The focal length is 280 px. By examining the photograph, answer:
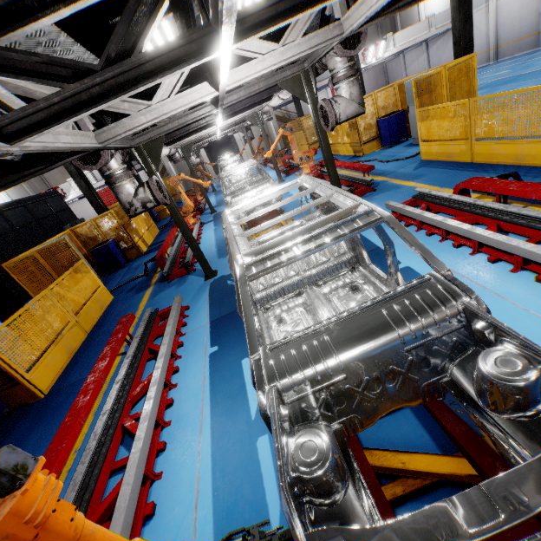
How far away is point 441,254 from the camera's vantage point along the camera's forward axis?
4492 millimetres

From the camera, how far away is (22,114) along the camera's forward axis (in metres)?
2.26

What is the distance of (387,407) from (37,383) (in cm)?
649

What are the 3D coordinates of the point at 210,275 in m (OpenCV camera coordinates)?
(-1.59, 0.13, 7.29)

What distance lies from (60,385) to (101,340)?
125 centimetres

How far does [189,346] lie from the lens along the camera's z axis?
4997 mm

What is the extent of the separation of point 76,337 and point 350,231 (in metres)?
7.38

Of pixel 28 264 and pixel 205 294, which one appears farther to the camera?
pixel 28 264

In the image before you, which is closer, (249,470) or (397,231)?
(397,231)

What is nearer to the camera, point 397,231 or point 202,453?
point 397,231

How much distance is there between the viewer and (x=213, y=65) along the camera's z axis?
10.8 feet

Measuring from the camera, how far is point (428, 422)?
2.51 meters

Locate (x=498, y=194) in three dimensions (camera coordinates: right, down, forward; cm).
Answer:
(370, -122, 451)

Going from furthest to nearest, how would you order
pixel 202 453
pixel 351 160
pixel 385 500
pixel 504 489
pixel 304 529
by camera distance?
pixel 351 160, pixel 202 453, pixel 385 500, pixel 304 529, pixel 504 489

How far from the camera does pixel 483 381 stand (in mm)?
1686

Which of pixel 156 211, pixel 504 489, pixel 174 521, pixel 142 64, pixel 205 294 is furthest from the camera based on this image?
pixel 156 211

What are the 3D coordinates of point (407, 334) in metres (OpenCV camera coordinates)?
(0.96, 0.45, 1.94)

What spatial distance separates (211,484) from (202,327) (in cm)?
291

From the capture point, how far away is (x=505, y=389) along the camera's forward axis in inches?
62.1

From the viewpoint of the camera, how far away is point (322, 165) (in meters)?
12.1

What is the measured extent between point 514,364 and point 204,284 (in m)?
6.31

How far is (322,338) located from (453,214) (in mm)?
4655

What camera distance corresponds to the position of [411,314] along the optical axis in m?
1.98
